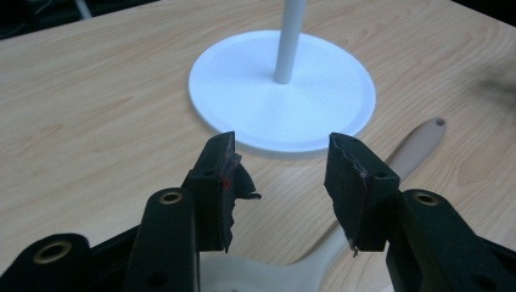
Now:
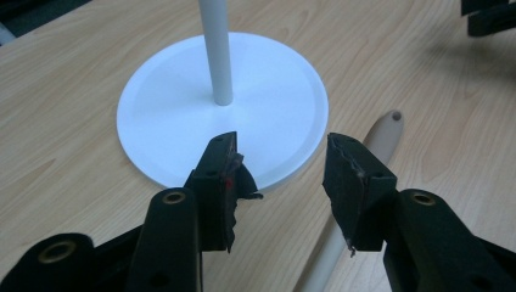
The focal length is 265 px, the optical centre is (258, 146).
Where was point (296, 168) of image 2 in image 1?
hidden
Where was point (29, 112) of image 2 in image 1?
[121, 60]
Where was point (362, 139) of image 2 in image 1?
[401, 137]
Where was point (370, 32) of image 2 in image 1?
[424, 56]
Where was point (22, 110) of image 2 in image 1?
[116, 58]
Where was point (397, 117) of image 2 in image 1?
[440, 123]
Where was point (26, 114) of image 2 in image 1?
[118, 62]
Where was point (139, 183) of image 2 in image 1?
[196, 127]
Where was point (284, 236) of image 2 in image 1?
[316, 197]
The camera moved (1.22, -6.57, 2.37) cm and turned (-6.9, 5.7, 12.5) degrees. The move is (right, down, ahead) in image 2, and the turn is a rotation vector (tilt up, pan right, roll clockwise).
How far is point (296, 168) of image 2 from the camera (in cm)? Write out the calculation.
Match in image 1: hidden, so can't triangulate
Depth: about 22.9 cm
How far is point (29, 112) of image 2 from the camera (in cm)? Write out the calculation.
Match in image 1: (121, 60)
Lens distortion: small
With the camera's turn undone = (121, 60) rotated by (6.9, -5.7, -12.5) degrees = (58, 55)
Shift in y = 55 - 112 = -57 px
Pixels from centre = 55 - 146 = -91 px
Depth = (focal length * move down - pixels from centre * move ahead) / shift = (265 * (-6.57) - (-91) * 2.37) / (-57) = (-1741.05 - (-215.67)) / (-57) = -1525.38 / (-57) = 26.8 cm
